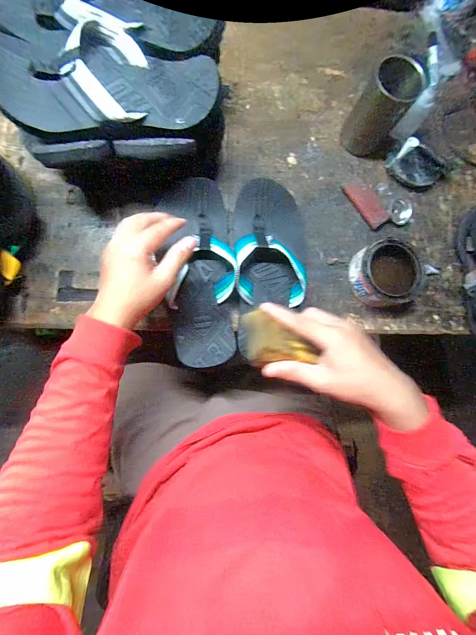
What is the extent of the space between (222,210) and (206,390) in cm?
30.1

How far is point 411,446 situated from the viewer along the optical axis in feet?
0.887

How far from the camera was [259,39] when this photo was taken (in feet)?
1.598

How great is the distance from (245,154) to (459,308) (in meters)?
0.465

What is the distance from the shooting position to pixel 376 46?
0.519 m

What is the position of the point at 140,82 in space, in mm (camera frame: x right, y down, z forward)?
(-119, -287, 319)

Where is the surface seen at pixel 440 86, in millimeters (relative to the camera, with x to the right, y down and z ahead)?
(394, -449, 507)

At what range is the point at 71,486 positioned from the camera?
0.819 feet

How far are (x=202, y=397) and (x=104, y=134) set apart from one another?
394mm

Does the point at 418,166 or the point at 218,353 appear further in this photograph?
the point at 418,166

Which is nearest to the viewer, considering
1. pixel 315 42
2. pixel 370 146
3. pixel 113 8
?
pixel 113 8

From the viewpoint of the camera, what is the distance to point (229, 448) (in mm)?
385

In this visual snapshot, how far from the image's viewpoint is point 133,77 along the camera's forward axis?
318mm

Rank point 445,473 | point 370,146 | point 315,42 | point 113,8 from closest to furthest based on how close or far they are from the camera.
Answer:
1. point 445,473
2. point 113,8
3. point 370,146
4. point 315,42

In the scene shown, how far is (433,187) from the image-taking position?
0.478 m

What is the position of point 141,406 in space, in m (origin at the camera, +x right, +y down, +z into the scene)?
(-0.152, 0.139, 0.408)

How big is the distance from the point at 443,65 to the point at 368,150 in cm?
27.4

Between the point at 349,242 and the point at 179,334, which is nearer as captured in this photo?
the point at 179,334

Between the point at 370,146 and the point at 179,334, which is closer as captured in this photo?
the point at 179,334

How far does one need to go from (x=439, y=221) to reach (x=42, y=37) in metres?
0.647

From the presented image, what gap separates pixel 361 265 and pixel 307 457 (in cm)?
30.2

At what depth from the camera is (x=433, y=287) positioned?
0.462 metres

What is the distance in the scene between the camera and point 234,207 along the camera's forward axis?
0.408 m
